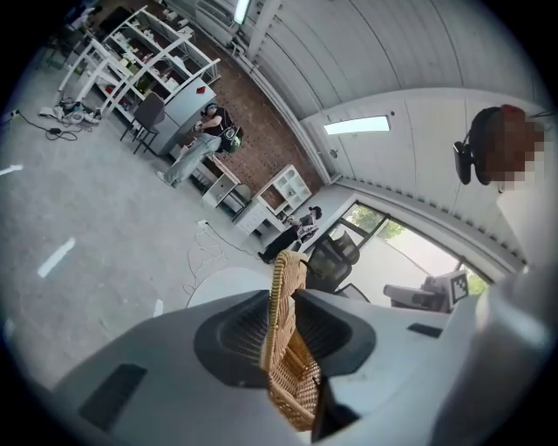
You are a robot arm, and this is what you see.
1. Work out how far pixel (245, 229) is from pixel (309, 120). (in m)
2.79
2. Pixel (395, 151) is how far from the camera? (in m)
1.56
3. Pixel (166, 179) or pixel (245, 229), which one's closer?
pixel (166, 179)
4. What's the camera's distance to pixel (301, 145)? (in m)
3.16
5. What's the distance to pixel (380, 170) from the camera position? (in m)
2.15
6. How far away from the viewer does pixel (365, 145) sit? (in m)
1.98
